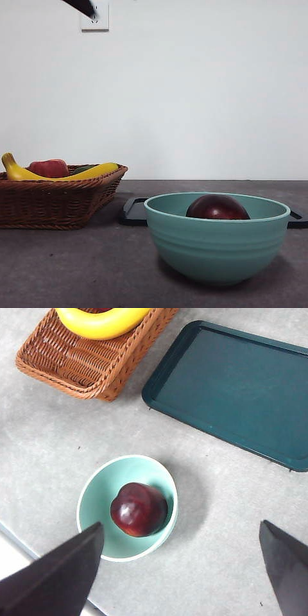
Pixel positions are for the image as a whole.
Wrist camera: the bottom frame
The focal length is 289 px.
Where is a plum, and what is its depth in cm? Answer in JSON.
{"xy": [139, 509], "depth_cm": 31.1}
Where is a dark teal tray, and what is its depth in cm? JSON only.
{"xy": [254, 391], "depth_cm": 38.9}
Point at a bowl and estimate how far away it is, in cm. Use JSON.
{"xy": [93, 500], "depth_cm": 34.3}
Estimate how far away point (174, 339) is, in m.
0.455
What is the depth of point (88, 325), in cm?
45.2
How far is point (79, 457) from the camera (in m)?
0.431
